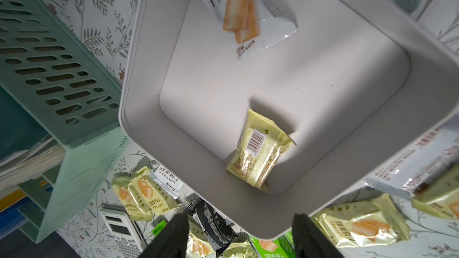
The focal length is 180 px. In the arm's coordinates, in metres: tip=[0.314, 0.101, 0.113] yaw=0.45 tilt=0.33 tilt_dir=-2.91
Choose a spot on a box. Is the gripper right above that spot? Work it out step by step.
Box: pixel (297, 78)
Where the gripper would land: (271, 144)
Offset right in the image ≈ 0.017 m
Offset up in the image ≈ 0.058 m
Image right, in the arm's axes = (cos(yaw), sin(yaw)) = (cos(0.45), sin(0.45)) = (0.900, 0.435)
Image up, in the arm's axes = (-sin(yaw), cos(yaw)) = (-0.435, 0.900)
Move = offset right × image right + offset up × image up = 0.017 × (0.900, 0.435) + 0.058 × (-0.435, 0.900) = (-0.010, 0.060) m
Goal = tip + move = (0.314, 0.101) + (-0.010, 0.060) = (0.304, 0.161) m
Length of the move = √((-0.010)² + 0.060²) = 0.061 m
Lined up (within 0.02 m)? 0.061 ≥ 0.02, so no
